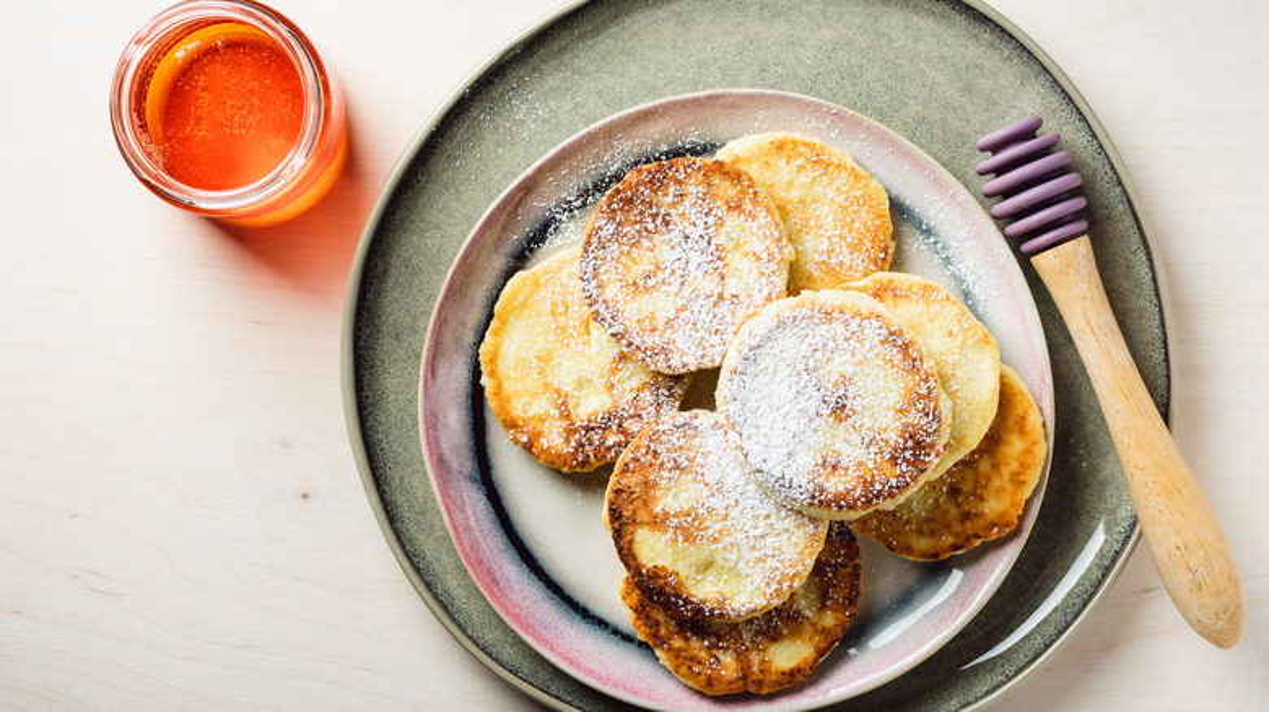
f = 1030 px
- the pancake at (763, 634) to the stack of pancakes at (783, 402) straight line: 2.9 inches
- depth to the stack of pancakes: 11.1 inches
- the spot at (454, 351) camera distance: 12.2 inches
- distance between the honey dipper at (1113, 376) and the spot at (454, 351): 7.7 inches
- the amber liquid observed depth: 12.4 inches
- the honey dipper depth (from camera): 11.9 inches
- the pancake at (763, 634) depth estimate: 12.1 inches
